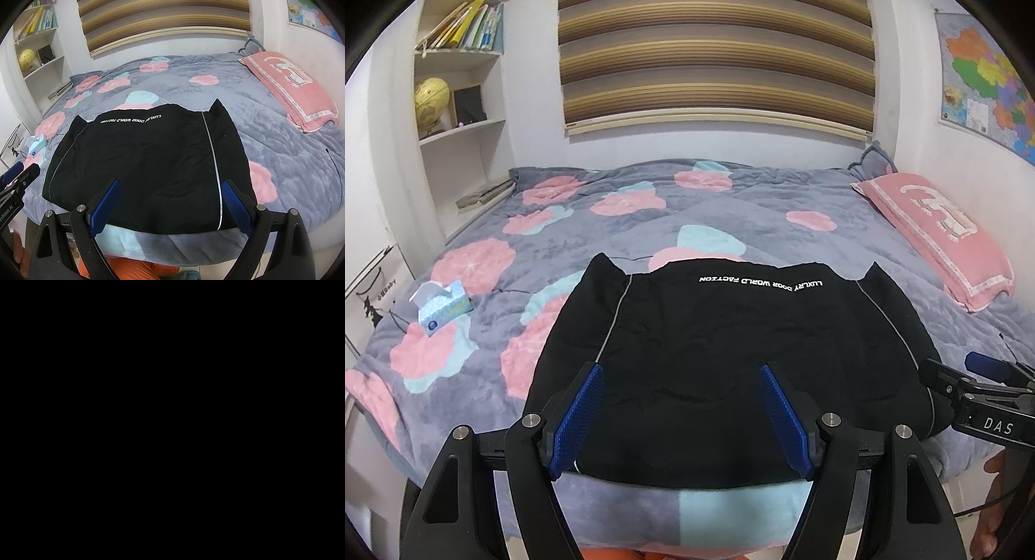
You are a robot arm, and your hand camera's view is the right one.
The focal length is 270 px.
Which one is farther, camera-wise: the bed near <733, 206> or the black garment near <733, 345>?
bed
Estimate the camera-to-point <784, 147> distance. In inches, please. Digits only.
42.8
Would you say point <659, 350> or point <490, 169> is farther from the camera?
point <490, 169>
